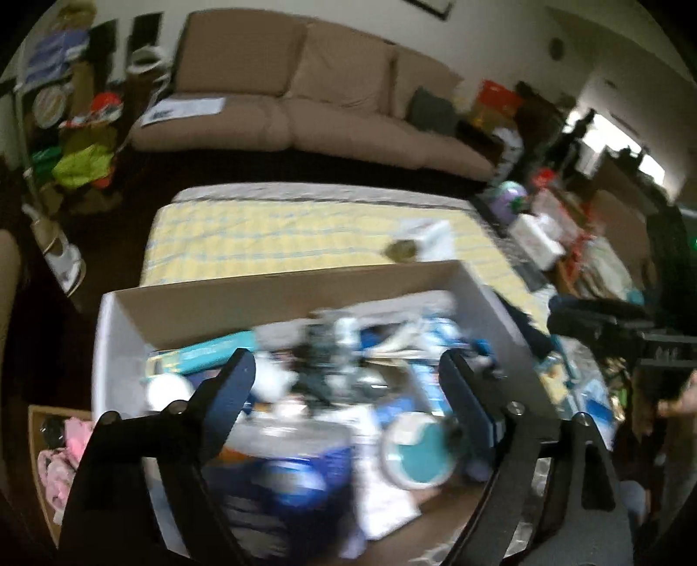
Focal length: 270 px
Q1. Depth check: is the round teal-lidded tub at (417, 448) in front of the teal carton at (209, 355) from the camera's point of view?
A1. yes

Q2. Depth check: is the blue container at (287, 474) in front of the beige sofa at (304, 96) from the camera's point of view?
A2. yes

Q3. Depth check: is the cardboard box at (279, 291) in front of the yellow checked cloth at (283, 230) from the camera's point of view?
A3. yes

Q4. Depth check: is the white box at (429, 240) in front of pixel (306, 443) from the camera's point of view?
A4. no

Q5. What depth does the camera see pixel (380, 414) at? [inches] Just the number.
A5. 9.2

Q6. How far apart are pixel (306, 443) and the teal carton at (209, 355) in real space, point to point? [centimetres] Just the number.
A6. 15.1

